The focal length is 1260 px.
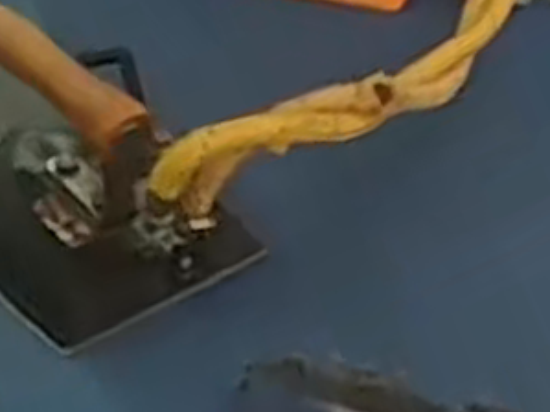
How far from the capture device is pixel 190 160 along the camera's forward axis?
2.064ft

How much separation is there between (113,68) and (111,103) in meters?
0.10

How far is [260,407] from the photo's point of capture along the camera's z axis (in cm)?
61.7

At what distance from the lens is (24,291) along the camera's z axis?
0.71 metres

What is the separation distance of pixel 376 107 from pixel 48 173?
203mm

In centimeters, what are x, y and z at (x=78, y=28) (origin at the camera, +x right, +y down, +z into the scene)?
(-15.1, -13.7, 98.0)

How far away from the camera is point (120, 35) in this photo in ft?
3.19

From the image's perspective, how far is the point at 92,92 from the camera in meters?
0.67

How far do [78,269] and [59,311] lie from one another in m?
0.03

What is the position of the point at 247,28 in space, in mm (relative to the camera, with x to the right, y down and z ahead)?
(-21, -137, 969)

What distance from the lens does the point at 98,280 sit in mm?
679

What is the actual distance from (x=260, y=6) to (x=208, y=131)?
14.51 inches

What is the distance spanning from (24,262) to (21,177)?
0.06 meters

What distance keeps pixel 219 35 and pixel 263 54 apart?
0.121 feet

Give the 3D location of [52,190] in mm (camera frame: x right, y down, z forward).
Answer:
(-129, -9, 744)

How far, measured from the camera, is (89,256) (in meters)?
0.70

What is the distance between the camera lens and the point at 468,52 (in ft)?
2.56

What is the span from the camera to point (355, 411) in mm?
621
